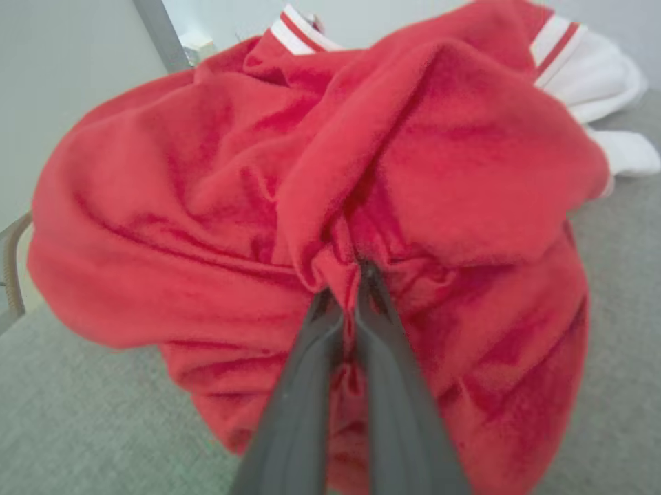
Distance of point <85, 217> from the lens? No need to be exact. Estimated at 12 centimeters.
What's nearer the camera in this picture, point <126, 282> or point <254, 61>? Closer: point <126, 282>
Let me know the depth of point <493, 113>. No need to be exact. Looks like 9 centimeters.
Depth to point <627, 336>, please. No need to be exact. I'd estimate 9 centimeters.
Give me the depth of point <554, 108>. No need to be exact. The depth is 9 centimeters.
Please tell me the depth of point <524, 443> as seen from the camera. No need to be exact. The camera is 8 centimeters from point <524, 443>.
